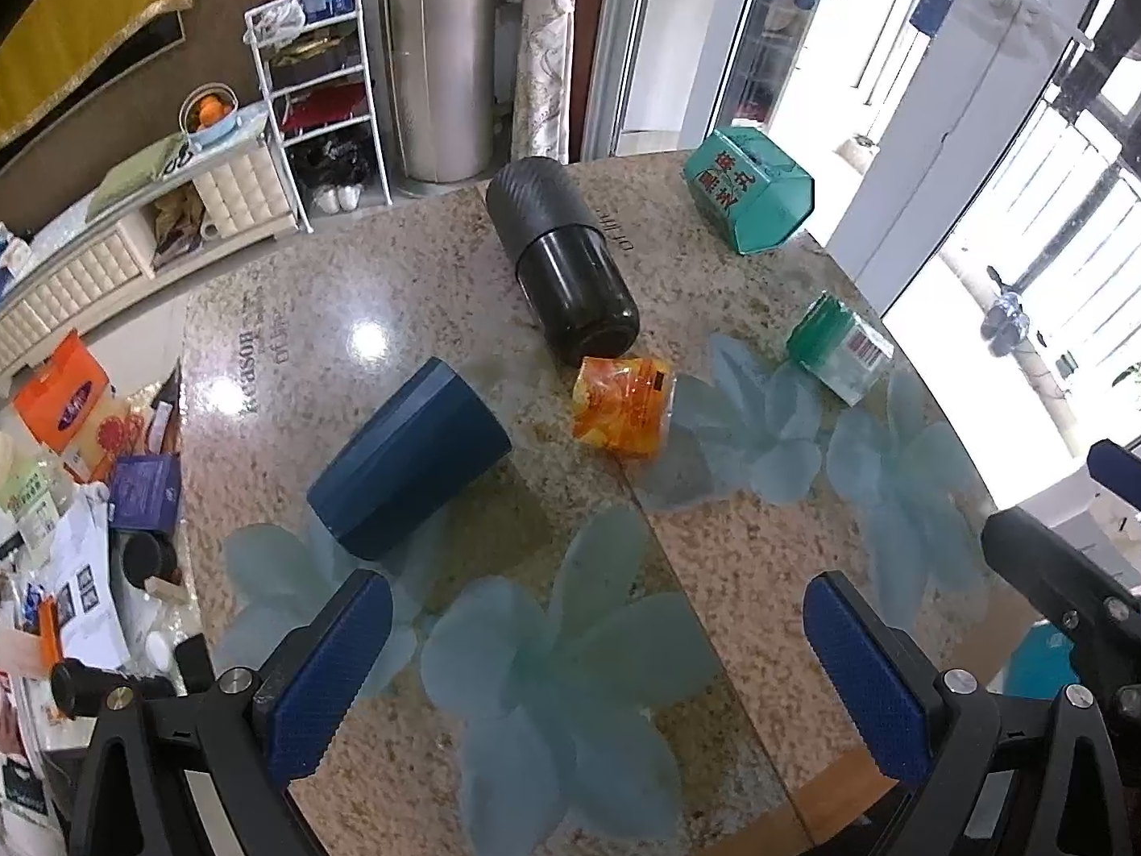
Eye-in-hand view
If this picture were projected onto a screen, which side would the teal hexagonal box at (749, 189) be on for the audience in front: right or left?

right

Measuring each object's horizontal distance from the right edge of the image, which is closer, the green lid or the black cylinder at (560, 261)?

the green lid

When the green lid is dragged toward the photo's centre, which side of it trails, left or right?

right

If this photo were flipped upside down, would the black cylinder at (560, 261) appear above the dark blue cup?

no

